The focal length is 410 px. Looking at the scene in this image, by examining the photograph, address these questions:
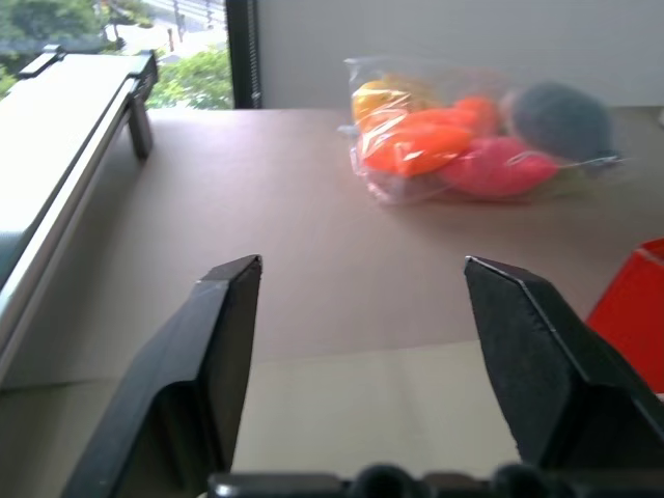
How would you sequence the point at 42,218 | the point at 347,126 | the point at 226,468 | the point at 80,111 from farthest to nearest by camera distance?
1. the point at 347,126
2. the point at 80,111
3. the point at 42,218
4. the point at 226,468

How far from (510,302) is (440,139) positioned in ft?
0.79

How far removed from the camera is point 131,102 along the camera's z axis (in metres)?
0.32

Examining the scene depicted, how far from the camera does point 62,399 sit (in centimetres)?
19.2

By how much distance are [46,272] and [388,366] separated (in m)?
0.18

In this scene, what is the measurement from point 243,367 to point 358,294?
18.9 centimetres

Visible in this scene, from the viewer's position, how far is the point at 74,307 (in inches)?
9.12

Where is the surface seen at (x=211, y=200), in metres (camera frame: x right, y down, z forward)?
(-0.093, -0.037, 0.320)

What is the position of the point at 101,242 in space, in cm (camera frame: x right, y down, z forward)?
(-15.5, -0.4, 27.6)

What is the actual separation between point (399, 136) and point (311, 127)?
14.7cm

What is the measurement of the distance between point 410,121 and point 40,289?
0.26 m

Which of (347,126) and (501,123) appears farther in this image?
(347,126)

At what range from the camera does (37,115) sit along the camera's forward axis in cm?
27.5

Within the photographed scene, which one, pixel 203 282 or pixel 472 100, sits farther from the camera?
pixel 472 100

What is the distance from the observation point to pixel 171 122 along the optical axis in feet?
1.35

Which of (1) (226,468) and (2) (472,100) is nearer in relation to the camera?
(1) (226,468)

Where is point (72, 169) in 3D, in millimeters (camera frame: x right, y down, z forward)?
(-152, -46, 238)

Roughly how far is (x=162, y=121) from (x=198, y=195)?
13.6cm

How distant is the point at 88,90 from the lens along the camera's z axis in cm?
30.5

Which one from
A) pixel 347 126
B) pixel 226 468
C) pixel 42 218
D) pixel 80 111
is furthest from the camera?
pixel 347 126

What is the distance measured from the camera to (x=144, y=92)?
1.107 ft

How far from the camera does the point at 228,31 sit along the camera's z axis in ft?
2.34

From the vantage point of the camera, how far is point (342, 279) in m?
0.27
